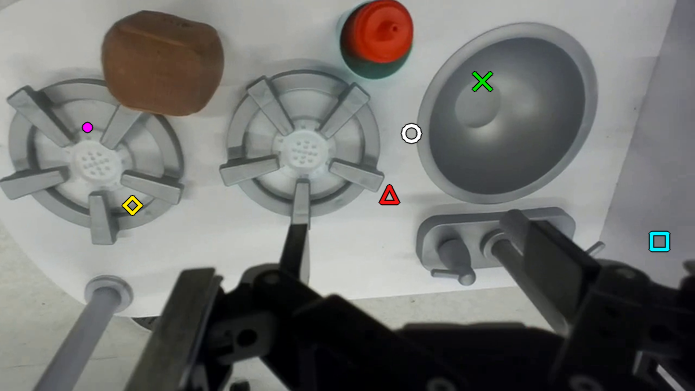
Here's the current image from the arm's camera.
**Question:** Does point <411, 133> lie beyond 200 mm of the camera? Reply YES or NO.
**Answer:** YES

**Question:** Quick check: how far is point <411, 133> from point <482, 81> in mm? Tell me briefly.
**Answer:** ~78 mm

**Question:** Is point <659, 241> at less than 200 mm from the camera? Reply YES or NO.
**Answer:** NO

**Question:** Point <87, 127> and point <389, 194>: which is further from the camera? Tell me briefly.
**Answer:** That would be point <389, 194>.

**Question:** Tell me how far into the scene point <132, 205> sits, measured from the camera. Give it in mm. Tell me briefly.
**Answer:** Looks like 359 mm.

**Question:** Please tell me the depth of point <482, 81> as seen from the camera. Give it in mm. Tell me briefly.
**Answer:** Close to 357 mm.

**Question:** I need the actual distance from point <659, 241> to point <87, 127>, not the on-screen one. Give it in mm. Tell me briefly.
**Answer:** I'd say 493 mm.

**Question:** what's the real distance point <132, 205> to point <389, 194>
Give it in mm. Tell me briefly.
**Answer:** About 237 mm.

